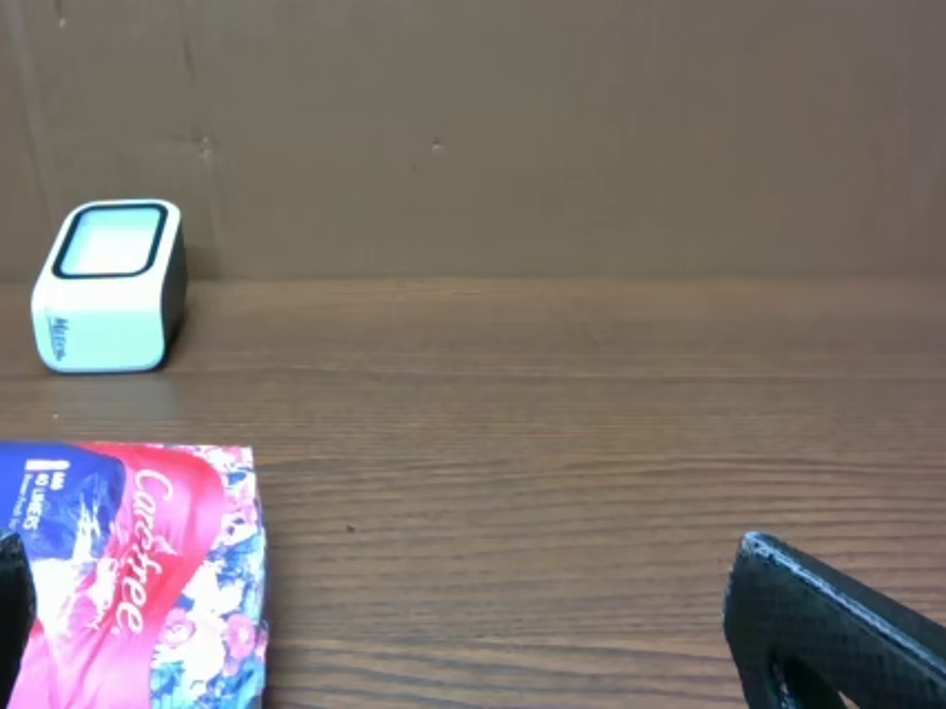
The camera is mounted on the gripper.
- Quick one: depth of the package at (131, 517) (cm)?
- Somewhere near 27.3 cm.
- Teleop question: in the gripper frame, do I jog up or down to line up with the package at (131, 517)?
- Shift down.
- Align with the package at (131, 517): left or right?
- I'd say left.
